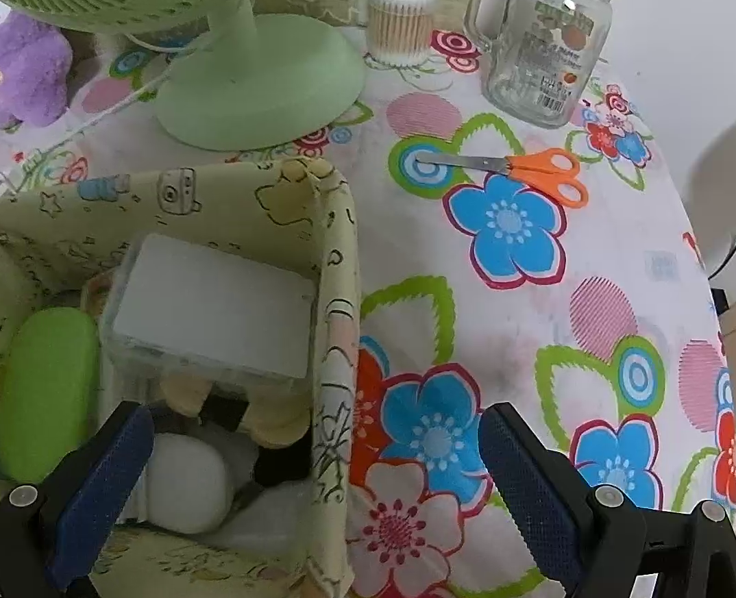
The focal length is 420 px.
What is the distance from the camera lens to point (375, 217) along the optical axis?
0.836 ft

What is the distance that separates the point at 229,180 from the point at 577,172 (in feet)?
0.83

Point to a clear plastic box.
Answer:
(209, 301)

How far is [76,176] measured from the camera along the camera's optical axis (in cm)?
26.6

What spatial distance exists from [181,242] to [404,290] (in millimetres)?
124

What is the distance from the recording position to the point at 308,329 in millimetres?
170

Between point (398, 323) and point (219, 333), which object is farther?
point (398, 323)

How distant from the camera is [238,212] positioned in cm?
15.5

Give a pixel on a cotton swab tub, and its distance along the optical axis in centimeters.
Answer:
(401, 17), 27.3 centimeters

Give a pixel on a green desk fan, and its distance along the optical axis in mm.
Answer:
(250, 96), 272 mm

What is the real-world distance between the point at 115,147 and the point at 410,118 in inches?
9.20

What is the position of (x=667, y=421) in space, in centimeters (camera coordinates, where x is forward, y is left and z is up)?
(20.8, -19.0, -7.6)

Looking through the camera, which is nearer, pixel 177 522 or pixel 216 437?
pixel 177 522

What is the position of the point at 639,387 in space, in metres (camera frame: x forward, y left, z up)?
(0.216, -0.168, -0.054)

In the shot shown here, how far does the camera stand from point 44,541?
1.98 inches

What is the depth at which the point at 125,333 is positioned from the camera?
131 mm

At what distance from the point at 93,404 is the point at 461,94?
0.33 m

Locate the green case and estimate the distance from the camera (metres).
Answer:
(48, 390), 0.152 metres

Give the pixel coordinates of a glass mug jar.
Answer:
(552,27)

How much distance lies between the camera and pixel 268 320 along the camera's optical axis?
16.2 cm

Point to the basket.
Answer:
[154, 192]

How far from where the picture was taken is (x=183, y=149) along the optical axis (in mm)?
276

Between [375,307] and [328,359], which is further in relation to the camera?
[375,307]
